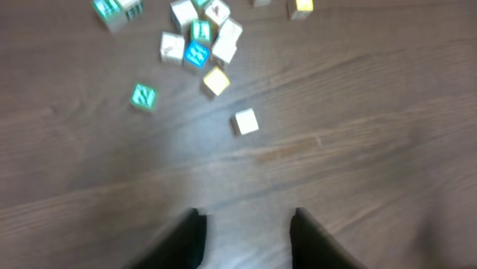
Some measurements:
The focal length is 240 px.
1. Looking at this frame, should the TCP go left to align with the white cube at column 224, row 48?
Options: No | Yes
Yes
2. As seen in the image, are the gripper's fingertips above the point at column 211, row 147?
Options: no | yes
no
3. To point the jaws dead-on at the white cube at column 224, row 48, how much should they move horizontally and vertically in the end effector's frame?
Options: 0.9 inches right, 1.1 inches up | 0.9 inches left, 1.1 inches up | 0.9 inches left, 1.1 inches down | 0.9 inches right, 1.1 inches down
0.9 inches left, 1.1 inches up
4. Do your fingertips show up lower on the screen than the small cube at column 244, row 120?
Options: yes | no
yes
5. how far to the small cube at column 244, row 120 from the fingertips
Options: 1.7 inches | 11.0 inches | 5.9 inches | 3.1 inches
11.0 inches
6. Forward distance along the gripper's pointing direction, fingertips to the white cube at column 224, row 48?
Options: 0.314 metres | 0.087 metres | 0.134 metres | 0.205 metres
0.314 metres
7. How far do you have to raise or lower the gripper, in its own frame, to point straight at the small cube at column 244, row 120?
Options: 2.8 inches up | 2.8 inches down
2.8 inches down
